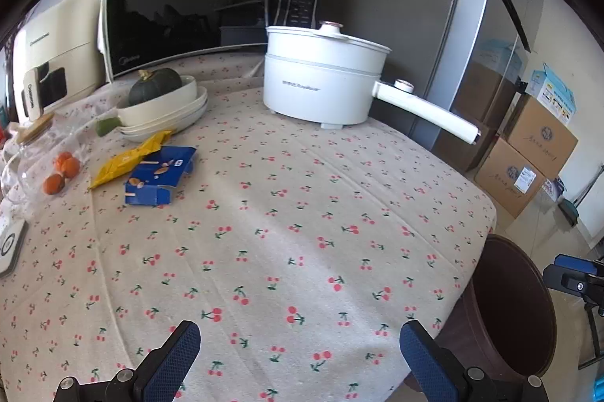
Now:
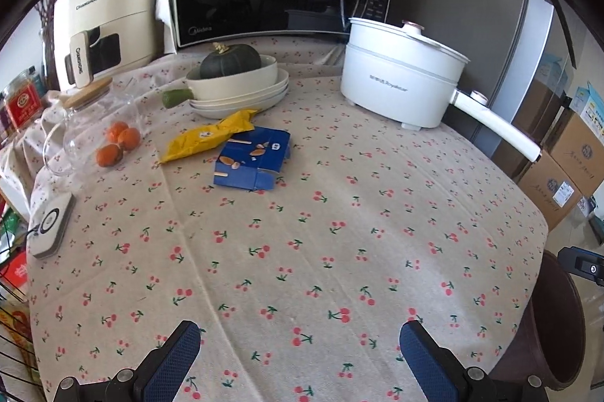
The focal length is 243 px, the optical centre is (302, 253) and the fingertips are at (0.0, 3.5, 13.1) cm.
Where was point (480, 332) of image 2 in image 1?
[379, 330]
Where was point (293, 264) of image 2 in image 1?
[177, 269]
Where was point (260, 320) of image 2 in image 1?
[145, 319]
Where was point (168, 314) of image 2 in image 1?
[83, 316]
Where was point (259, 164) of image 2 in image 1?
[159, 181]
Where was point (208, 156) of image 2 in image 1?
[127, 178]
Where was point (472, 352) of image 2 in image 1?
[368, 354]
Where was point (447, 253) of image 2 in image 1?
[341, 246]
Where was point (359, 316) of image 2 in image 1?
[231, 316]
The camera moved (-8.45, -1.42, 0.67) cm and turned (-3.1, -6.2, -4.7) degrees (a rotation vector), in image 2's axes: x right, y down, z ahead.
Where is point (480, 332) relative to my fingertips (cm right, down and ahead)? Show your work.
Same point in image 1: (379, 330)
Lens distortion: too large to triangulate
Estimated depth ≈ 16.7 cm
Right of the camera ≈ 16.1 cm
Down from the camera ≈ 7.1 cm
Offset = (right, down, depth) - fingertips = (16.1, 7.1, 16.7) - (0.0, 3.5, 13.1) = (16.1, 3.6, 3.6) cm
Between the fingers? no
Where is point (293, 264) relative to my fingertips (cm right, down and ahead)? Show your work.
Same point in image 1: (177, 269)
Lens distortion: too large to triangulate
Estimated depth ≈ 20.3 cm
Right of the camera = (x - centre x) × depth / focal length = (293 - 302) × 20.3 / 243 = -0.8 cm
Down from the camera = (y - centre y) × depth / focal length = (264 - 253) × 20.3 / 243 = 0.9 cm
Offset = (right, down, depth) - fingertips = (-0.8, 0.9, 20.3) - (0.0, 3.5, 13.1) = (-0.8, -2.6, 7.2) cm
Between the fingers? no
